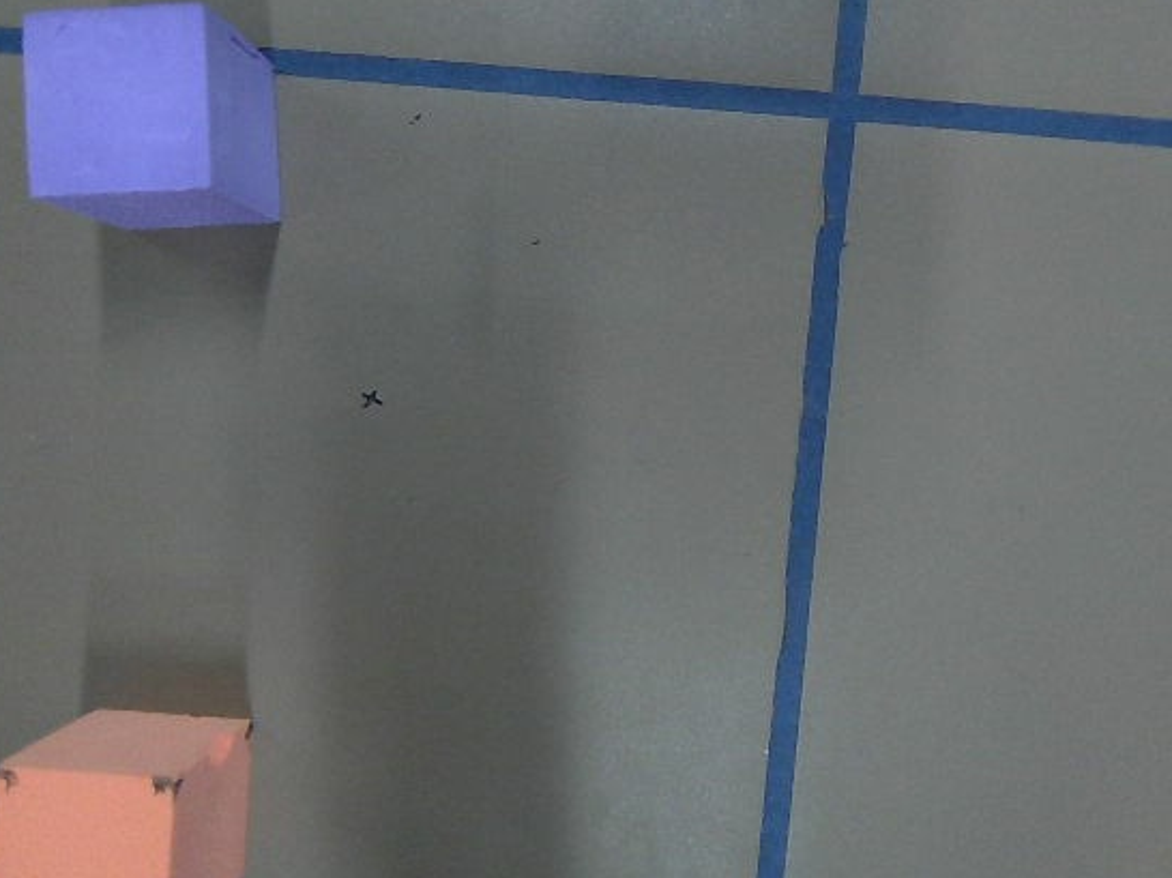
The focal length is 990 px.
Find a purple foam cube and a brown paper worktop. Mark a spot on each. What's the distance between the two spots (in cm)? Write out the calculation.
Purple foam cube: pixel (151, 110), depth ≈ 31.5 cm
Brown paper worktop: pixel (1052, 531), depth ≈ 36.8 cm
Offset across the image ≈ 33.9 cm
Depth offset = 36.8 - 31.5 = 5.3 cm
Total distance = √(offset across the image² + depth offset²) = √(33.9² + 5.3²) = 34.3 cm
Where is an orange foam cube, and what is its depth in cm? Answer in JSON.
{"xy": [121, 821], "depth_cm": 31.1}
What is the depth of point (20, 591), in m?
0.376
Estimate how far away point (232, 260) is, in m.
0.375
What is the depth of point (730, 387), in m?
0.370
